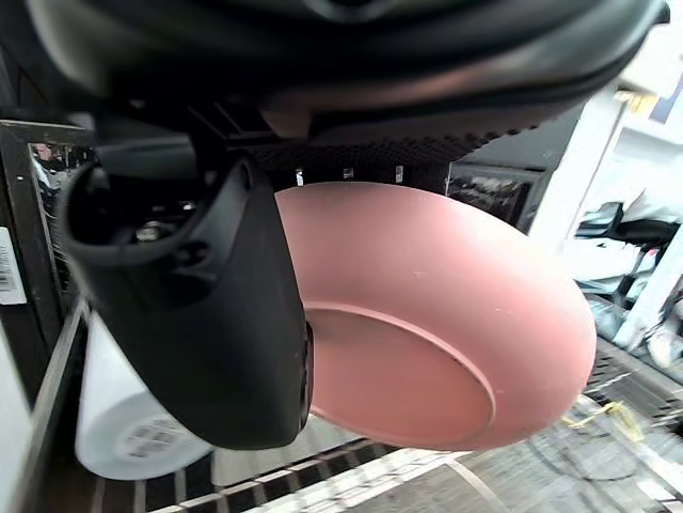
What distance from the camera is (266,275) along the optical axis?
0.210 feet

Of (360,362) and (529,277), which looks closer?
(529,277)

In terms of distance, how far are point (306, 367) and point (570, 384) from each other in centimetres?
9.6

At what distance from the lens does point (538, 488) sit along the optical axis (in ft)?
2.30

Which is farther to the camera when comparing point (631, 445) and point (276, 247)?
point (631, 445)

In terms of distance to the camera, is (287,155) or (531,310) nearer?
(287,155)

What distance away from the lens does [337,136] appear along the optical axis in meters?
0.06

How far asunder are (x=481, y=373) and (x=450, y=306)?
1.21 inches

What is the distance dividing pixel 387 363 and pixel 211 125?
0.11 meters

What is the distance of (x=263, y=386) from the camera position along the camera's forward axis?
0.223 feet

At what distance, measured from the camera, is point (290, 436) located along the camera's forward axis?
0.08 m

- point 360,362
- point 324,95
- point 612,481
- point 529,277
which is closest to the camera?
point 324,95

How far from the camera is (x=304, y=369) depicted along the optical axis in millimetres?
90

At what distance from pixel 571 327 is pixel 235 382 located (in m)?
0.11

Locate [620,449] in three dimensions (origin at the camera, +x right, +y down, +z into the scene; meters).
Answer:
(0.736, 0.502, 0.852)

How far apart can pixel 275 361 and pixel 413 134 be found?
0.183 feet

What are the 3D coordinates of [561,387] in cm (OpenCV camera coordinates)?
(7.8, 4.5, 11.6)

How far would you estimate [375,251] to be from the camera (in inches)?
3.92

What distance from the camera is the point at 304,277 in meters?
0.10

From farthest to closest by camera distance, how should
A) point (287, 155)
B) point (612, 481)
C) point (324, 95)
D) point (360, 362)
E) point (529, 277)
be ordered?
point (612, 481)
point (360, 362)
point (529, 277)
point (287, 155)
point (324, 95)

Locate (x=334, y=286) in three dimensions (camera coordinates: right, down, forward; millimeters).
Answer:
(-4, 8, 101)

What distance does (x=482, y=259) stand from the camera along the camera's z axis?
0.334 feet

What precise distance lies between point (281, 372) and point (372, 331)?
1.88 inches
